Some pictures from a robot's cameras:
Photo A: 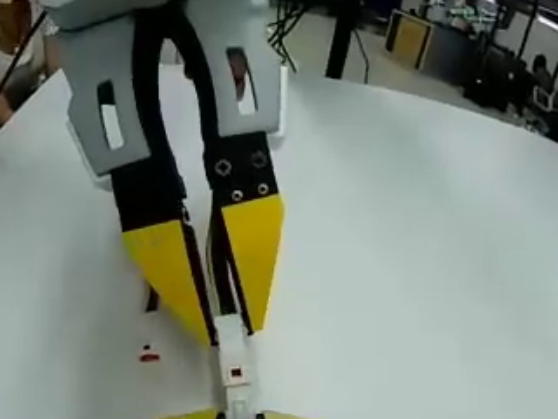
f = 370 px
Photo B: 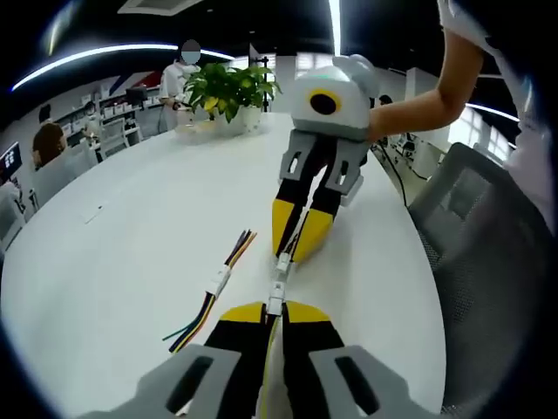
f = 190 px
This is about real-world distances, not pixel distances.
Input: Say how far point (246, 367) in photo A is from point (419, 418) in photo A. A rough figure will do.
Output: The distance of point (246, 367) in photo A from point (419, 418) in photo A is about 11 centimeters.
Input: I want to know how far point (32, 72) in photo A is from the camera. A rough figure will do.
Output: In camera coordinates, point (32, 72) in photo A has a depth of 65 centimeters.
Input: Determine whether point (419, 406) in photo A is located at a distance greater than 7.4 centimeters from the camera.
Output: yes
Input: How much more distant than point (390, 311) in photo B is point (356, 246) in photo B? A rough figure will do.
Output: From the camera, point (356, 246) in photo B is more distant than point (390, 311) in photo B by 7 centimeters.
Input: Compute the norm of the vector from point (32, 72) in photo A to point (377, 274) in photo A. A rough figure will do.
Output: The vector from point (32, 72) in photo A to point (377, 274) in photo A has a length of 82 centimeters.
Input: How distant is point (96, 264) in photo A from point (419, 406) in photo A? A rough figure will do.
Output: As the crow flies, point (419, 406) in photo A to point (96, 264) in photo A is 20 centimeters.
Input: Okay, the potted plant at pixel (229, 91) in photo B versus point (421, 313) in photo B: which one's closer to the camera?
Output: The potted plant at pixel (229, 91) in photo B and point (421, 313) in photo B differ in depth, and the closer of them is point (421, 313) in photo B.
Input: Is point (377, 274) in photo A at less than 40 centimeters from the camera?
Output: yes
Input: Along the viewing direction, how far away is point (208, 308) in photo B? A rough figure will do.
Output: Looking through the camera, point (208, 308) in photo B is about 14 centimeters away.
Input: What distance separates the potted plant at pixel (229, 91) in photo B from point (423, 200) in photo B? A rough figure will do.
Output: The real-world distance between the potted plant at pixel (229, 91) in photo B and point (423, 200) in photo B is approximately 68 centimeters.
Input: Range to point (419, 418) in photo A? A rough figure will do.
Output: The estimated depth of point (419, 418) in photo A from the camera is 16 centimeters.
